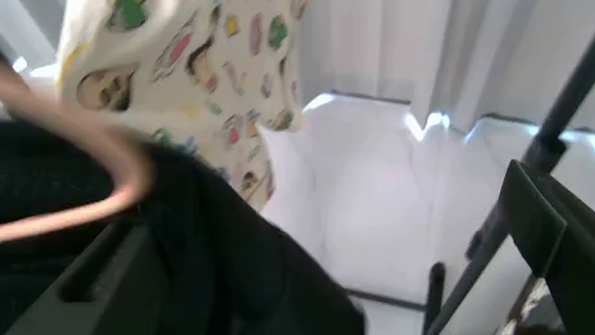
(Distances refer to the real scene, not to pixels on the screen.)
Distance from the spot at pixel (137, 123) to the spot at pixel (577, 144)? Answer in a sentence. The estimated distance from the spot at pixel (137, 123) to the spot at pixel (577, 144) is 55.0 in.
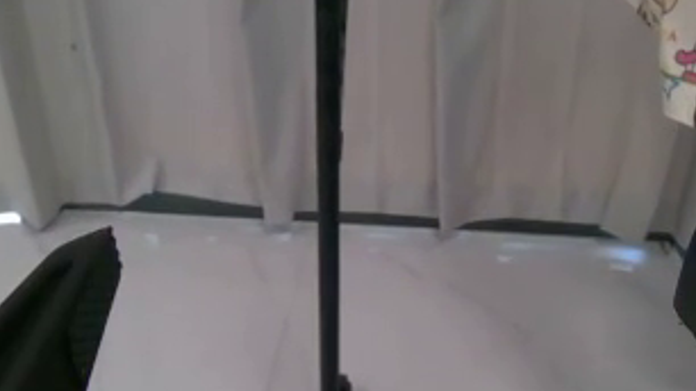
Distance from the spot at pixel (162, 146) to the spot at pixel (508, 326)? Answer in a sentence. The estimated distance from the spot at pixel (162, 146) to the spot at pixel (508, 326) is 33.4 in.
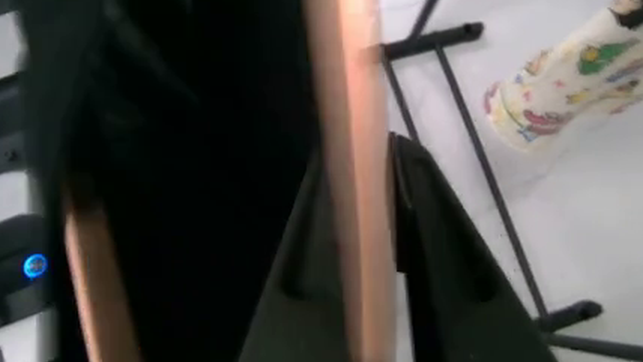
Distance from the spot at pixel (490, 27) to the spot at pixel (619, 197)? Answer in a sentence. The estimated distance from the spot at pixel (490, 27) to the spot at pixel (619, 197) is 20.8 in.
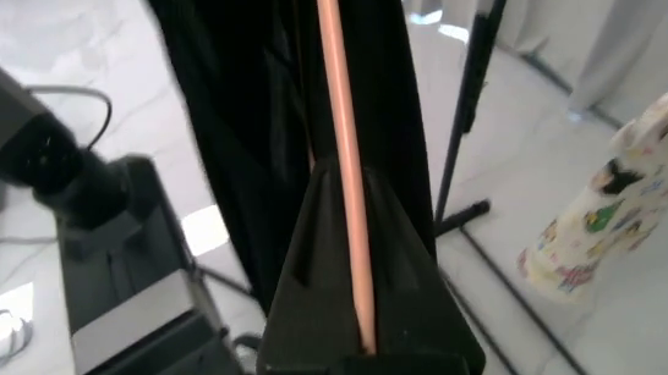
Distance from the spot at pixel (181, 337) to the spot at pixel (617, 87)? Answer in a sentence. The estimated distance from the spot at pixel (181, 337) to the spot at pixel (617, 87) is 61.4 in.
